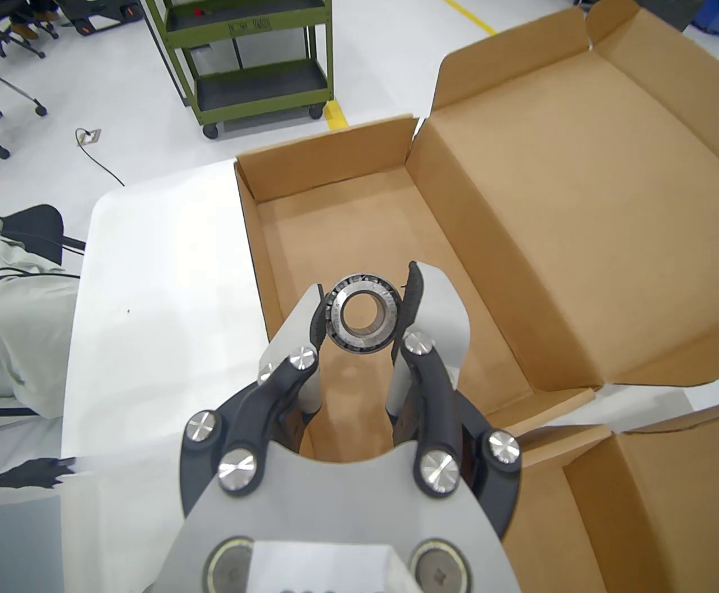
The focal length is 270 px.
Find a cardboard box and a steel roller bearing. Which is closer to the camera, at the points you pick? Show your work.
Cardboard box: pixel (558, 182), depth ~ 22.6 cm
Steel roller bearing: pixel (365, 340), depth ~ 12.0 cm
Compare the depths: 12.0 < 22.6
Answer: steel roller bearing
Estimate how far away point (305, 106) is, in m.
1.35
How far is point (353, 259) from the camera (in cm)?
29.3
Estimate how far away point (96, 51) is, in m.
1.80
